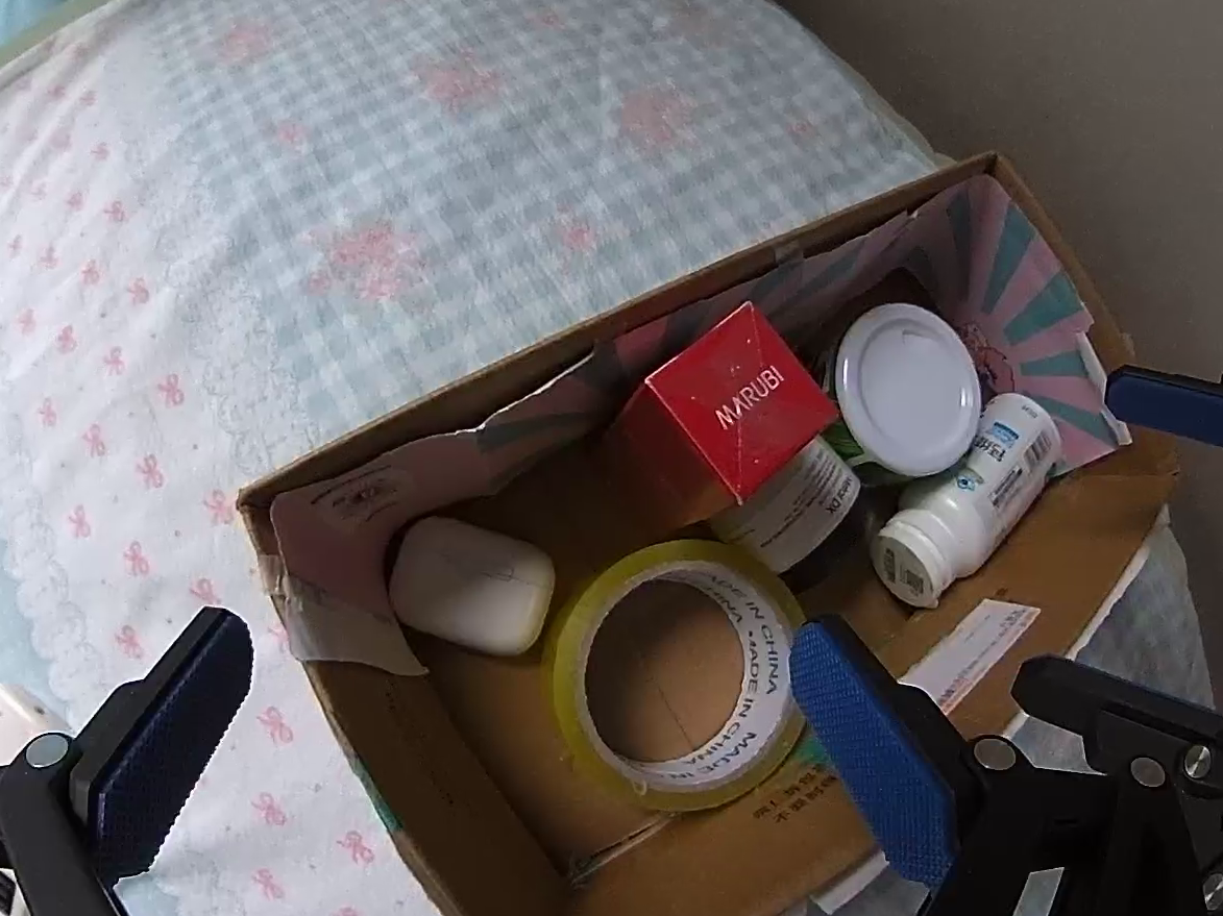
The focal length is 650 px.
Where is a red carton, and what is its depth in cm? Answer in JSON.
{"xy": [717, 419], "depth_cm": 16.1}
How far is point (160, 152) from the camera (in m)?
0.300
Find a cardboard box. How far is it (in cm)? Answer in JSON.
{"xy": [584, 898], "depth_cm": 18.2}
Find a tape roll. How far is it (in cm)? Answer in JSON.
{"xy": [758, 734], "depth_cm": 20.4}
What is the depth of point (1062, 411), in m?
0.221
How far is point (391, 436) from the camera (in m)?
0.166
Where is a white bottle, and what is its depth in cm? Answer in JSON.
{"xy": [949, 522], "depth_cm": 21.4}
